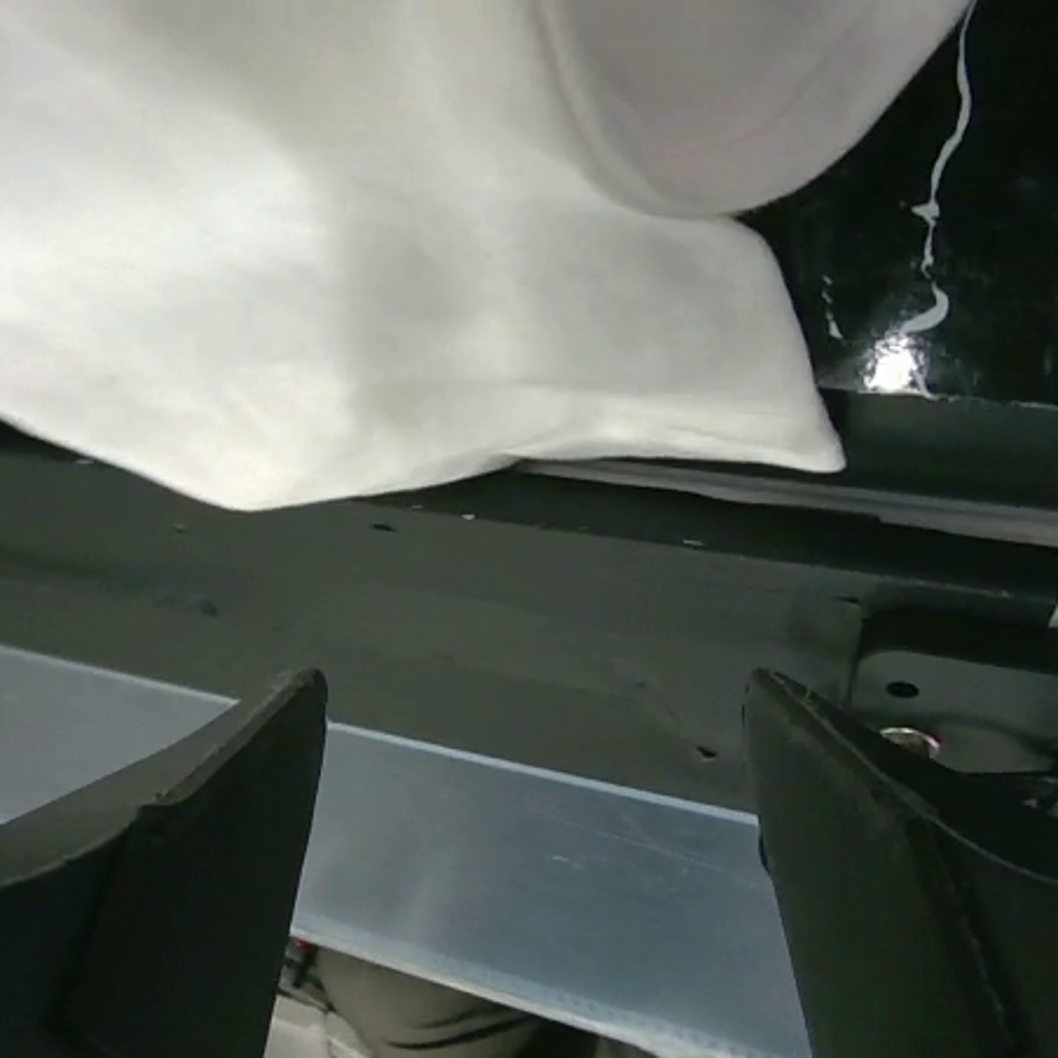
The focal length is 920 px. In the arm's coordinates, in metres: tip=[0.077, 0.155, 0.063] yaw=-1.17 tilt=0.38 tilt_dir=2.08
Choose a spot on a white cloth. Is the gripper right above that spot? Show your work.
White cloth: at (260, 251)
Going straight down, the gripper lands at: (645, 442)
Offset right in the image ≈ -0.067 m
Offset up in the image ≈ 0.040 m
Image right, in the arm's axes = (cos(yaw), sin(yaw)) = (cos(-1.17), sin(-1.17)) = (0.390, -0.921)
Image up, in the arm's axes = (-sin(yaw), cos(yaw)) = (0.921, 0.390)
Move = offset right × image right + offset up × image up = -0.067 × (0.390, -0.921) + 0.040 × (0.921, 0.390) = (0.011, 0.077) m
Target = tip + move = (0.077, 0.155) + (0.011, 0.077) = (0.088, 0.232) m
Distance to move = √(0.011² + 0.077²) = 0.078 m
Lined up (within 0.02 m)? 0.078 ≥ 0.02, so no
